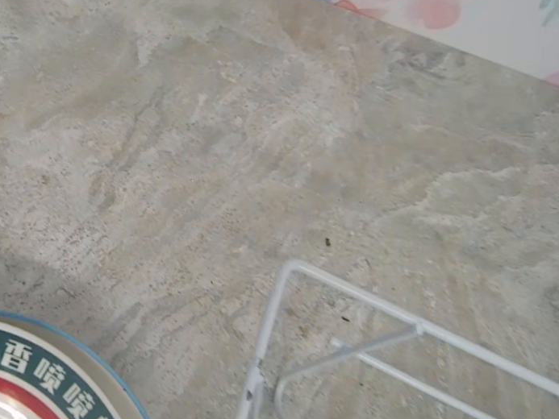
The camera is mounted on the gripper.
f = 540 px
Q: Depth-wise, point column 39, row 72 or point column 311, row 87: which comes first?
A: point column 39, row 72
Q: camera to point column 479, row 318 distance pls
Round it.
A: 42 cm
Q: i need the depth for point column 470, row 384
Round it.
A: 40 cm
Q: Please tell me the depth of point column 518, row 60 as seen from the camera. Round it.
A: 50 cm
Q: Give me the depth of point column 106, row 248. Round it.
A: 32 cm
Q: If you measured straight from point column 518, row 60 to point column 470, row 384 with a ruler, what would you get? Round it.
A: 25 cm
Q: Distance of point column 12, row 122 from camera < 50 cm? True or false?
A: true
